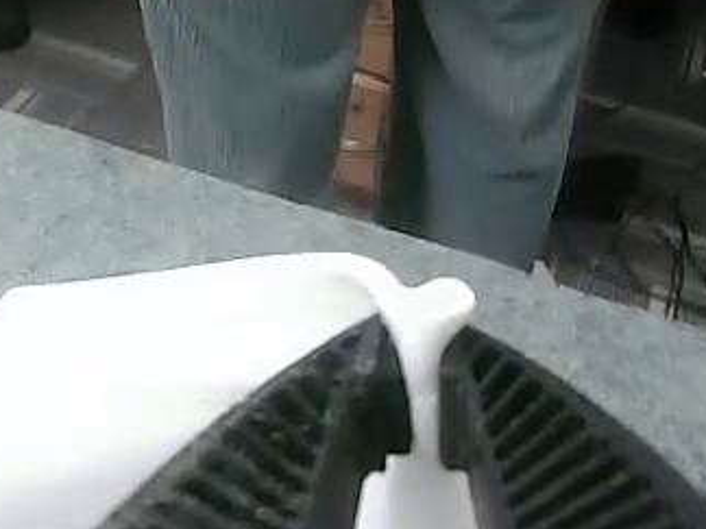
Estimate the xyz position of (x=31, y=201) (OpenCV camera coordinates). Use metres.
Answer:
(-0.122, -0.025, 0.400)

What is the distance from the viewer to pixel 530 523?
9.4 cm

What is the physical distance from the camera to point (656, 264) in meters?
1.230

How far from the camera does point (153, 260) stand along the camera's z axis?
1.267 ft

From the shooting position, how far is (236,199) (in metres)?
0.407

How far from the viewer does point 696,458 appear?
34.6cm

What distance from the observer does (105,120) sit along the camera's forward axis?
1361 mm

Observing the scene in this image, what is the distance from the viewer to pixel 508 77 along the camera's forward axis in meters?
0.722

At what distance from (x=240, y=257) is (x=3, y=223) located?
0.089 m

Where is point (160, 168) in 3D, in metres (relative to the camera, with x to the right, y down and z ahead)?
(-0.078, -0.039, 0.415)

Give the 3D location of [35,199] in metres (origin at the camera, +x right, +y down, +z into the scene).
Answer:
(-0.121, -0.026, 0.400)

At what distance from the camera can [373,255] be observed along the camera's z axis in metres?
0.393

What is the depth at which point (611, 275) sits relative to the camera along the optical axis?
3.990 feet
